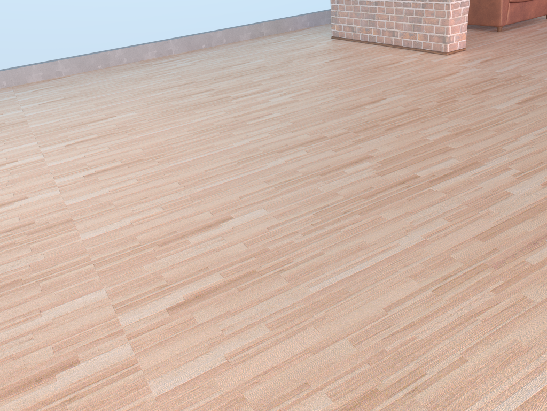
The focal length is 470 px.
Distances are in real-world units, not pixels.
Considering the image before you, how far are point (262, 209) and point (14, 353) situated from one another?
87 centimetres

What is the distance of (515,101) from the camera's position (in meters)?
2.46

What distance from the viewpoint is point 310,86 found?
311cm

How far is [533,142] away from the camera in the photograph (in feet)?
6.52

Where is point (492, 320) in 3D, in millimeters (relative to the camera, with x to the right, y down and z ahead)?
(516, 270, 1115)

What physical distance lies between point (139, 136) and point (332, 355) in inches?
73.5

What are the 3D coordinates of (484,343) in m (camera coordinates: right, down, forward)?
(0.47, 0.31, 1.05)

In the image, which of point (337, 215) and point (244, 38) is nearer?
point (337, 215)

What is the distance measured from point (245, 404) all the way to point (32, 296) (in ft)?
2.53

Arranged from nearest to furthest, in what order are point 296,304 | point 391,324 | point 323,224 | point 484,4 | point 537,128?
point 391,324, point 296,304, point 323,224, point 537,128, point 484,4

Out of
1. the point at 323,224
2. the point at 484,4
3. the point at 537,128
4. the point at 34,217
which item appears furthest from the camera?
the point at 484,4

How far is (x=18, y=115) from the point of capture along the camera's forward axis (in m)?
3.21

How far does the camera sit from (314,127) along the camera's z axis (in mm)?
2419

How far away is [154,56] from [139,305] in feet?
12.6

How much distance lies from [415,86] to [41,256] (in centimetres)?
226

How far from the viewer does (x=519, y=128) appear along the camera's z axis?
7.01ft

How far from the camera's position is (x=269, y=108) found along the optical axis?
2782 mm

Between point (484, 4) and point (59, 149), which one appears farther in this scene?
point (484, 4)

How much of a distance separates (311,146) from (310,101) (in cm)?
71

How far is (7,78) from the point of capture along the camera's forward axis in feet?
13.3

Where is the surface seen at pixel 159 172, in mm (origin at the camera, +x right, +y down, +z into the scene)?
(-506, -148, 2101)

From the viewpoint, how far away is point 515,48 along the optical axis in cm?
348

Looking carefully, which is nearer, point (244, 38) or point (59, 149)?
point (59, 149)
